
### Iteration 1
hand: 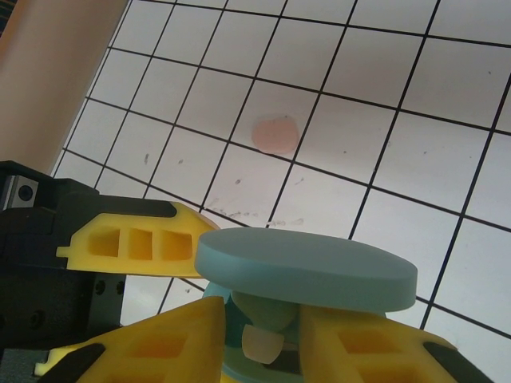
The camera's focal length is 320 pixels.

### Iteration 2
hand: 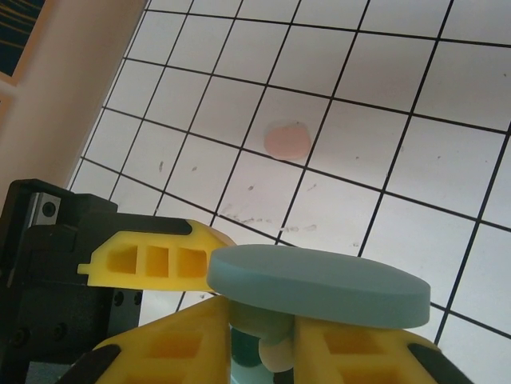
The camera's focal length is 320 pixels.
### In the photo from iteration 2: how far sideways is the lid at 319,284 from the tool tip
That's 13 mm to the right.

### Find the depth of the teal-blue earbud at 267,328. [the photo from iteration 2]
About 85 mm from the camera.

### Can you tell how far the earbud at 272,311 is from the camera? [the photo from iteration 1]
Approximately 86 mm.

